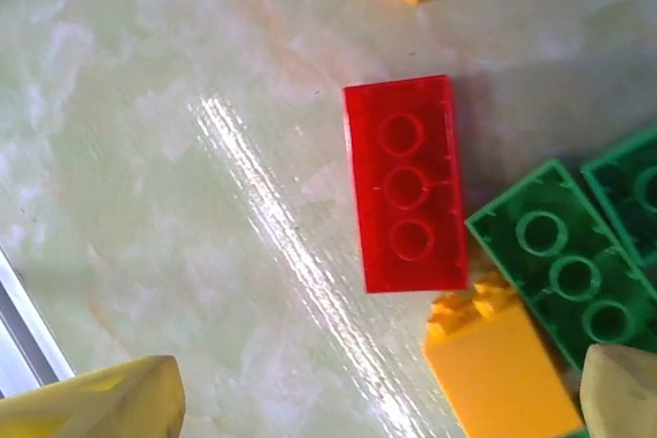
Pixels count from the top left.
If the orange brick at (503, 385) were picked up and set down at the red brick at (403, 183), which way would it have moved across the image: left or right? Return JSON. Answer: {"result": "left"}
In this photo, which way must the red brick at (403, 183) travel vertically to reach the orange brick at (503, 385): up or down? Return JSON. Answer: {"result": "down"}
